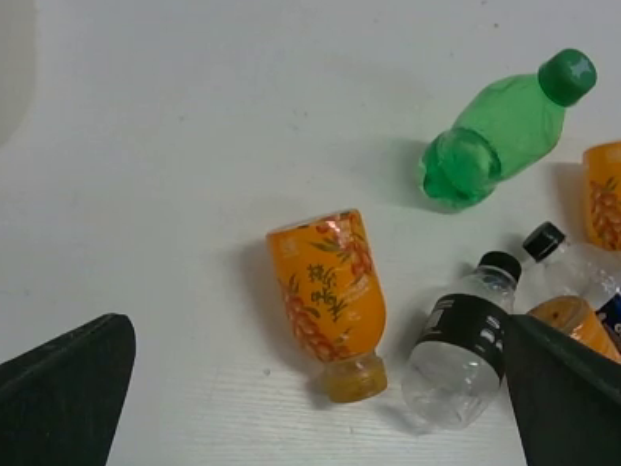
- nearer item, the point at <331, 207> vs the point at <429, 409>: The point at <429, 409>
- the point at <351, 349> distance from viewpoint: 37 cm
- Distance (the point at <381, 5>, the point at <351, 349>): 33 cm
